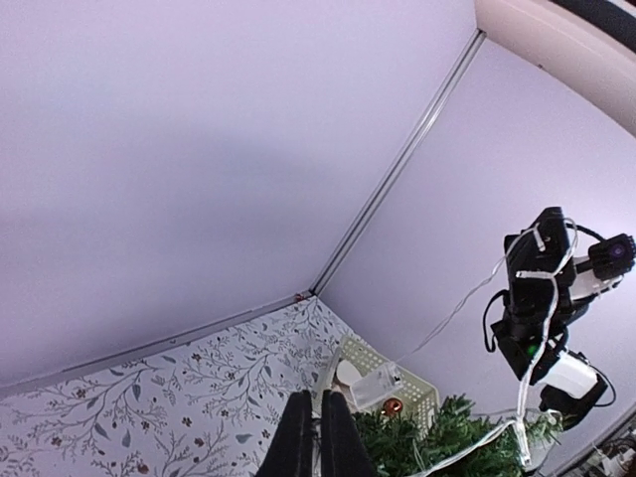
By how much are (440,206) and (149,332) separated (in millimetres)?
770

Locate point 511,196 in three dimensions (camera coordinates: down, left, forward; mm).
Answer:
(-99, -516, 787)

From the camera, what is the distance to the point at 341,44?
0.443 metres

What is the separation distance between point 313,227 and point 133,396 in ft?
1.737

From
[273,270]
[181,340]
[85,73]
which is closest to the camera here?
[85,73]

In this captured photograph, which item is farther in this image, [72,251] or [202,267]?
[202,267]

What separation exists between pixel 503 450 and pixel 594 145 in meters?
0.858

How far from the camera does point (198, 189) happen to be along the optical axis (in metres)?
0.432

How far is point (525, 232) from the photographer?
26.7cm

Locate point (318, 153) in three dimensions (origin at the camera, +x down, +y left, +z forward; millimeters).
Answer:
(-145, -7, 602)

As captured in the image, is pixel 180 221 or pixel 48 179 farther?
pixel 180 221

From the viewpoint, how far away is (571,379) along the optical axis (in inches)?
15.40

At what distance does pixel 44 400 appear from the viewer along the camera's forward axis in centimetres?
33.7

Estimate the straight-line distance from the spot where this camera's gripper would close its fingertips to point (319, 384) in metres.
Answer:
0.671

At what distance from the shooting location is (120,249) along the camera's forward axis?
38.5 centimetres

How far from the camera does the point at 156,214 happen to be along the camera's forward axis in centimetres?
40.0

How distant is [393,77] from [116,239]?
1.862 feet

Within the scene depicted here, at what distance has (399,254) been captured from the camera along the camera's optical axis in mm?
951

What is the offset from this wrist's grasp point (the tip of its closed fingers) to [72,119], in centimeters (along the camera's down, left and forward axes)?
(-15.5, 22.0, 14.7)

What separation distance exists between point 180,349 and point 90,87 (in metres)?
0.495

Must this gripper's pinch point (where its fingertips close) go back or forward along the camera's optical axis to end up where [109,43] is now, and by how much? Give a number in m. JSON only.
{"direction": "forward", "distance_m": 0.130}

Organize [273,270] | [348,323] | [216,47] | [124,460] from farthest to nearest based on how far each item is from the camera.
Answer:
1. [348,323]
2. [273,270]
3. [124,460]
4. [216,47]

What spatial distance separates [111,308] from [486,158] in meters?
0.904

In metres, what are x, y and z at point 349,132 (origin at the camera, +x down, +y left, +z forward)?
(-0.196, -0.067, 0.634)

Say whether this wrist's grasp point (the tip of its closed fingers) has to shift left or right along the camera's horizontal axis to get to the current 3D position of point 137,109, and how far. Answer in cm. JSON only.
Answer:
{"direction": "left", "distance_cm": 17.6}

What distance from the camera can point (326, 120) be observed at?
1.809 feet

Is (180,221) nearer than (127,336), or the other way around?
(180,221)
